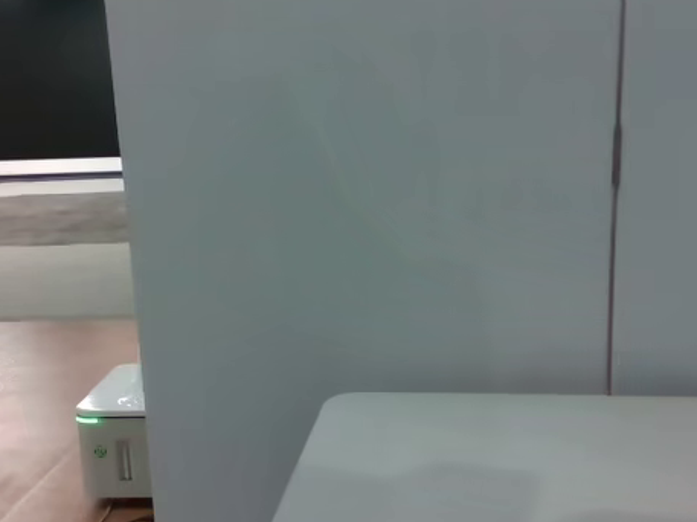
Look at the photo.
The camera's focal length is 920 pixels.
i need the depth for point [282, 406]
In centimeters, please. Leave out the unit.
77.2
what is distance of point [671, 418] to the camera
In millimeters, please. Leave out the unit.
668
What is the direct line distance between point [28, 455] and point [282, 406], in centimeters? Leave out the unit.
211.9
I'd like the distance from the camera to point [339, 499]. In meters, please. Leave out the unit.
0.554
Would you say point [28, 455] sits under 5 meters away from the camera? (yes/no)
Yes.
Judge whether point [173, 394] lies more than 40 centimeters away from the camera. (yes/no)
Yes.
